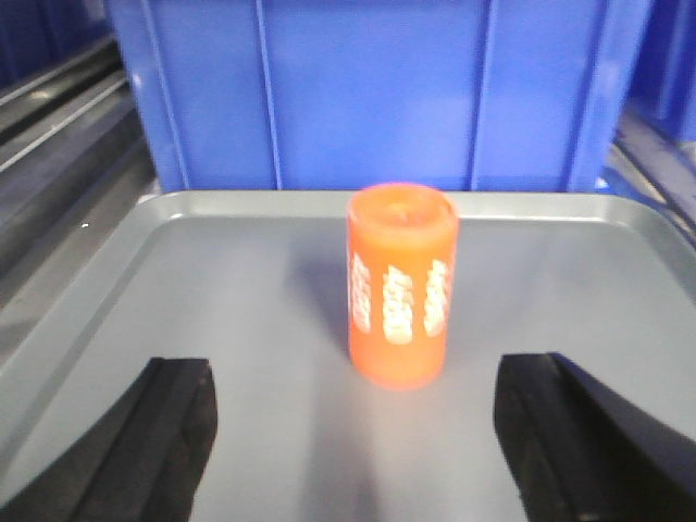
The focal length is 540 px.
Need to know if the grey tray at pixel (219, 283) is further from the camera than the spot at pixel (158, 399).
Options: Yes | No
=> Yes
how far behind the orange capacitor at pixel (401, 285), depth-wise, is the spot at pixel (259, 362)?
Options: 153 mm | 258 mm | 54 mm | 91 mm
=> 54 mm
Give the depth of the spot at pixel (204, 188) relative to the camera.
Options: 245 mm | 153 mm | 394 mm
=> 394 mm
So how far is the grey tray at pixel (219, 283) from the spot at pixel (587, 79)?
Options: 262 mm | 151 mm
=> 262 mm
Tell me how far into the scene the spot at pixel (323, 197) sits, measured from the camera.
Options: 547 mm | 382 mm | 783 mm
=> 382 mm
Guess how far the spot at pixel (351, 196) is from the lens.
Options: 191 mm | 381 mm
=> 381 mm
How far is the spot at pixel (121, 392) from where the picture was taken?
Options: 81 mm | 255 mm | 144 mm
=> 255 mm
